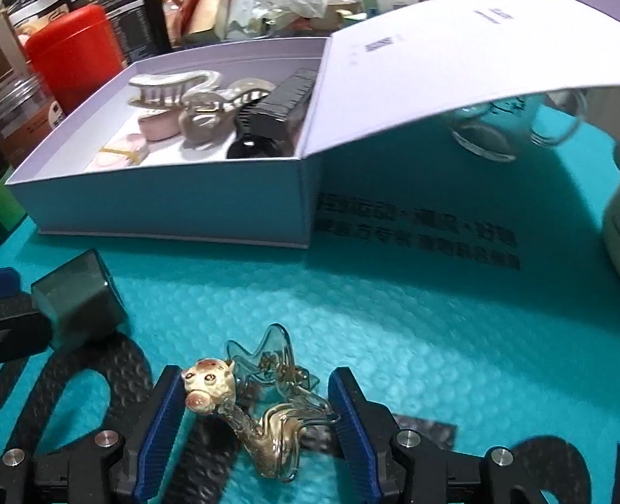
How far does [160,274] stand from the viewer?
17.5cm

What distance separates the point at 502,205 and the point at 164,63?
0.354 metres

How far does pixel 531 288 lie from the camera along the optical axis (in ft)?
0.522

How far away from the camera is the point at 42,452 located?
0.339 feet

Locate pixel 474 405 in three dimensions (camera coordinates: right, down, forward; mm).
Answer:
(75, 64, 122)

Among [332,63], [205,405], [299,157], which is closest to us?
[205,405]

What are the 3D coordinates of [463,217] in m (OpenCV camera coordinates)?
(0.097, -0.023, 0.194)

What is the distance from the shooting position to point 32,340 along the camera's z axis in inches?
3.67

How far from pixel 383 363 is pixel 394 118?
0.333 ft

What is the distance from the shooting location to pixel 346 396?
9.7cm

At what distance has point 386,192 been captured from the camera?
20.9 cm

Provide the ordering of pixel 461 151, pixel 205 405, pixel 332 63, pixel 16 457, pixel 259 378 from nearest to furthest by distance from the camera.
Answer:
pixel 16 457
pixel 205 405
pixel 259 378
pixel 332 63
pixel 461 151

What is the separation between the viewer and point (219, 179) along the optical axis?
5.91 inches

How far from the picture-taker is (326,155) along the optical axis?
23.8cm

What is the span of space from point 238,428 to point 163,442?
0.092 feet

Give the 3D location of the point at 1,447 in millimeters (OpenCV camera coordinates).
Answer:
(-169, 107, 99)

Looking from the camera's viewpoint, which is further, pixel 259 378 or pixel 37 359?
pixel 37 359

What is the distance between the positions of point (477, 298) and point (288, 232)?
10.5cm

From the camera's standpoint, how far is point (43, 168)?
0.666 ft

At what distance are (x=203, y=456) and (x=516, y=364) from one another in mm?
150

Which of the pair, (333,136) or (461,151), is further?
(461,151)

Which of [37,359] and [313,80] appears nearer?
[37,359]

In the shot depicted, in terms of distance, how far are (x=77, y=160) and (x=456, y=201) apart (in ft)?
1.028
